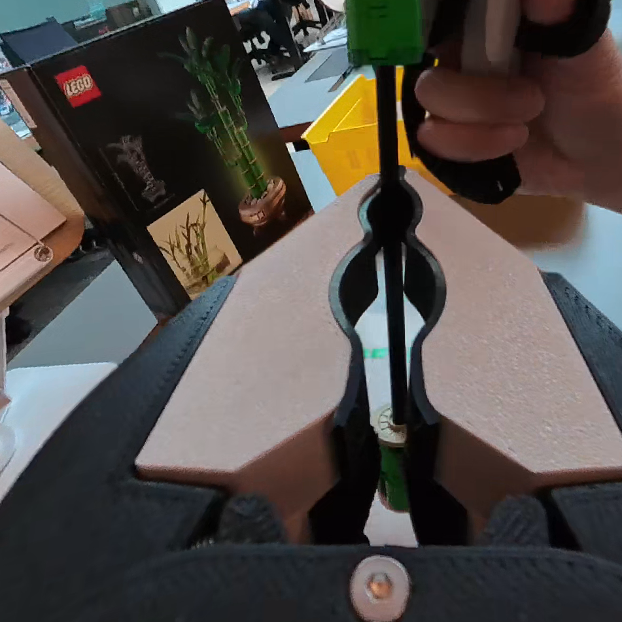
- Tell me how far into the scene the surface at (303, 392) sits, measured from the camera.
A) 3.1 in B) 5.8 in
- A
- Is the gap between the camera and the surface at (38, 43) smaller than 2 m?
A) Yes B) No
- B
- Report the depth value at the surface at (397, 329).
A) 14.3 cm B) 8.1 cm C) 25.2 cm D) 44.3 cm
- A
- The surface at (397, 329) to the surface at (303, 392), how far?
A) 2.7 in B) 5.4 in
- A
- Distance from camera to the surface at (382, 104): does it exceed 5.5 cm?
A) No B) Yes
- B
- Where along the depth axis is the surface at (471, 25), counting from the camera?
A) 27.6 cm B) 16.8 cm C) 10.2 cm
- B
